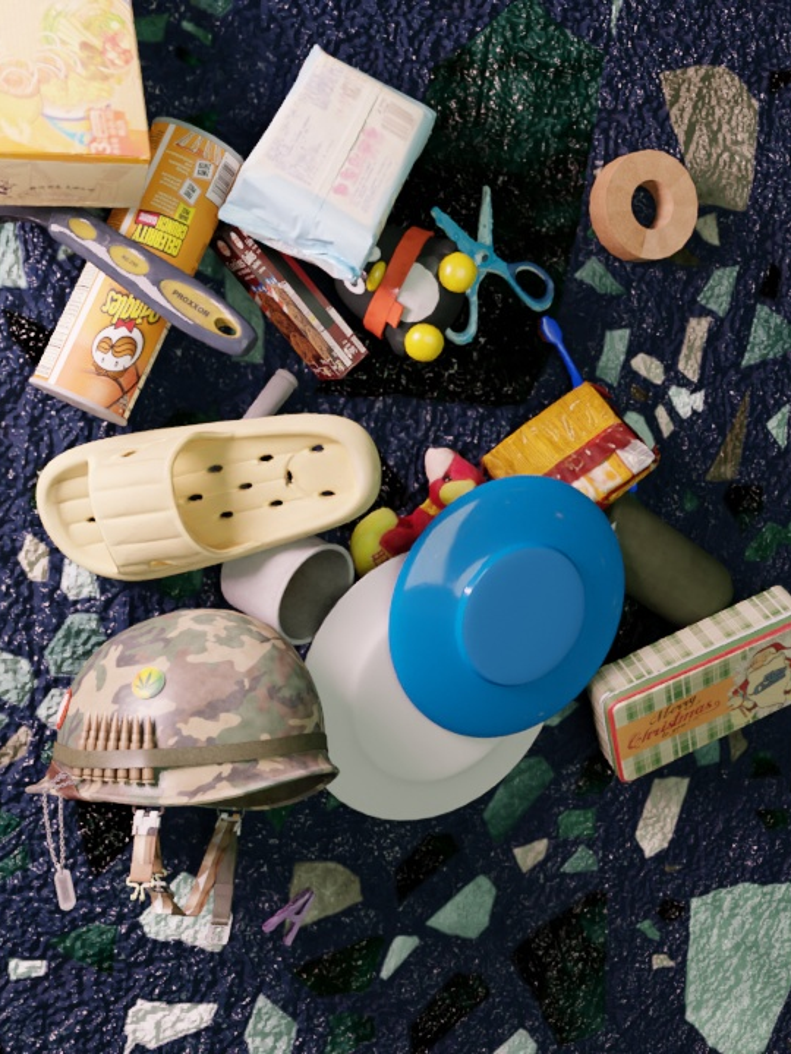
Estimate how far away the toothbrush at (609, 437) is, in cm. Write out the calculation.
Edge pixels: (551, 317), (564, 479)
Physical size across the view ~ 14.3 cm
Size in the image = sqrt((564 - 551)**2 + (479 - 317)**2) = 163 px
Focal length ~ 1340 px
Depth = focal length * physical size / size in the image = 1340 * 14.3 / 163 = 117.6 cm
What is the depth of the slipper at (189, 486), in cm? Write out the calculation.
Edge pixels: (41, 523), (382, 467)
Physical size across the view ~ 25.2 cm
Size in the image = sqrt((382 - 41)**2 + (523 - 467)**2) = 346 px
Depth = focal length * physical size / size in the image = 1340 * 25.2 / 346 = 97.6 cm
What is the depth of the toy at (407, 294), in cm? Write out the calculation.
Edge pixels: (380, 239), (460, 323)
Physical size across the view ~ 9.2 cm
Size in the image = sqrt((460 - 380)**2 + (323 - 239)**2) = 116 px
Depth = focal length * physical size / size in the image = 1340 * 9.2 / 116 = 106.3 cm
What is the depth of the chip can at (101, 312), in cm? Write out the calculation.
Edge pixels: (206, 130), (76, 407)
Physical size across the view ~ 22.7 cm
Size in the image = sqrt((206 - 76)**2 + (407 - 130)**2) = 306 px
Depth = focal length * physical size / size in the image = 1340 * 22.7 / 306 = 99.4 cm
